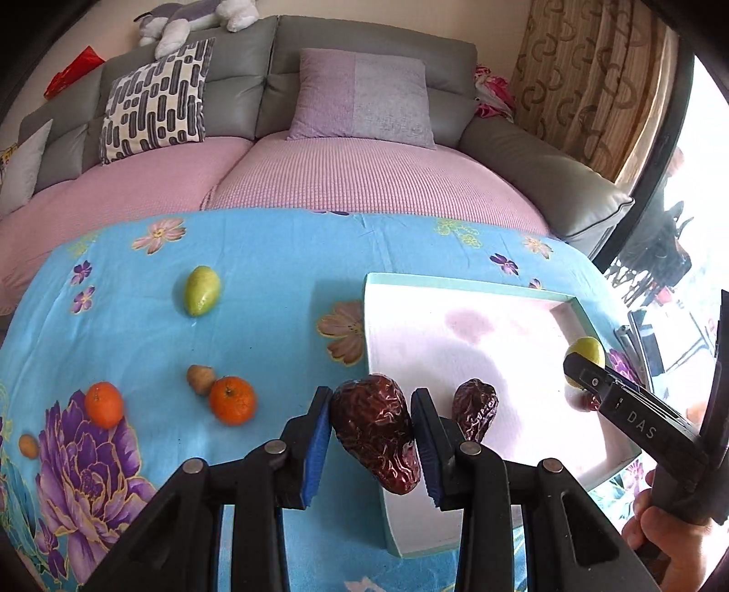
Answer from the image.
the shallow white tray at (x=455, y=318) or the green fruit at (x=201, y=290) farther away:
the shallow white tray
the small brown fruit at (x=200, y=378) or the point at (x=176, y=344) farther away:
the point at (x=176, y=344)
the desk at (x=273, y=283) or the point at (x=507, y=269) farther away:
the point at (x=507, y=269)
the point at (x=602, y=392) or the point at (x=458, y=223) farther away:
the point at (x=458, y=223)
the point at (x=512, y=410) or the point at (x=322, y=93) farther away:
the point at (x=322, y=93)
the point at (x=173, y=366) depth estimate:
19 centimetres
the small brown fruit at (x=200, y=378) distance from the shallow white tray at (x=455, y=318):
23 centimetres
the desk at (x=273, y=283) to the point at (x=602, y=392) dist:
28 centimetres
